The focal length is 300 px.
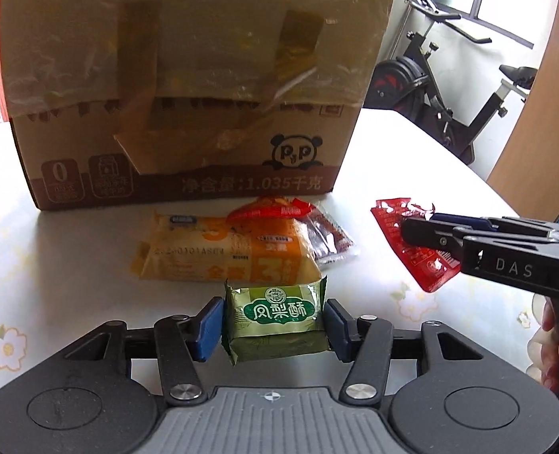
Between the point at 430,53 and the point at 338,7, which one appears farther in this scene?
the point at 430,53

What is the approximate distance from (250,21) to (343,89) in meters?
0.09

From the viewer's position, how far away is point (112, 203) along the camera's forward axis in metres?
0.23

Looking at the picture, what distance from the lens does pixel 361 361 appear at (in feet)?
0.24

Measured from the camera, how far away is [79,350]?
0.228 ft

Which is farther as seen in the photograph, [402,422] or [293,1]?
[293,1]

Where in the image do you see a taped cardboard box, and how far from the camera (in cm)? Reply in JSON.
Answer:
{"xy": [183, 96], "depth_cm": 18.1}

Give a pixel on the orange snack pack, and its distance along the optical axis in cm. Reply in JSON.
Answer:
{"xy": [223, 253], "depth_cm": 18.0}

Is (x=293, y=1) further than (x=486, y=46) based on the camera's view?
No

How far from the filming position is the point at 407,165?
1.299ft

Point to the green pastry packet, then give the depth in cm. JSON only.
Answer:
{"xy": [276, 321], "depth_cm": 12.7}

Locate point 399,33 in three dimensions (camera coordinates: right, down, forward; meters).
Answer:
(0.802, -1.292, 1.560)

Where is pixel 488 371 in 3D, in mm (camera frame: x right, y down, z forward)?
(55, 37, 57)

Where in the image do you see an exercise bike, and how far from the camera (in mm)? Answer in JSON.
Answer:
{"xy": [430, 83], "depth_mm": 1307}

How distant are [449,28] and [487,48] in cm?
28.5

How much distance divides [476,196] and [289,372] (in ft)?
1.29

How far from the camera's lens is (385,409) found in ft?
0.18

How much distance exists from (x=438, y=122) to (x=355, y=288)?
4.534 ft

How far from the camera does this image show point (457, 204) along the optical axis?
1.131 feet

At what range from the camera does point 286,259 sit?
18.9 cm

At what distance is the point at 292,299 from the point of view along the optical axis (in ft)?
0.45
